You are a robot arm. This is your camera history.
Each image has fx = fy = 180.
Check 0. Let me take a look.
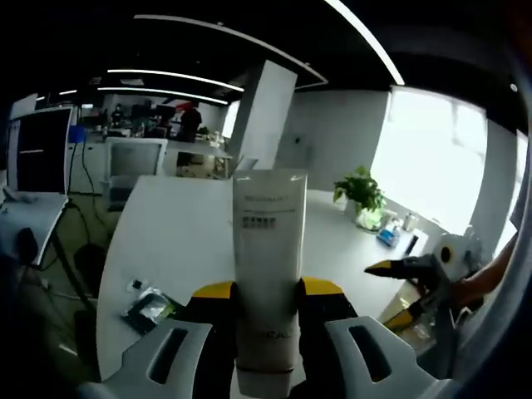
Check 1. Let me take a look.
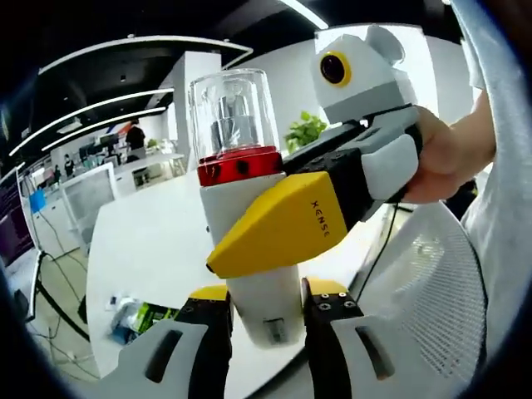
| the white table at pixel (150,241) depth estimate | 44 cm. |
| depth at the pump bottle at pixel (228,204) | 6 cm. |
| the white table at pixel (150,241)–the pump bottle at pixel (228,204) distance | 52 cm. |
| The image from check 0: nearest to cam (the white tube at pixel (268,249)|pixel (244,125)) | The white tube at pixel (268,249). |
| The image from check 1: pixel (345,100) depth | 10 cm. |
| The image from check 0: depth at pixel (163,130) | 329 cm. |
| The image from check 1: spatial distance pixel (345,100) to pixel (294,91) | 292 cm. |
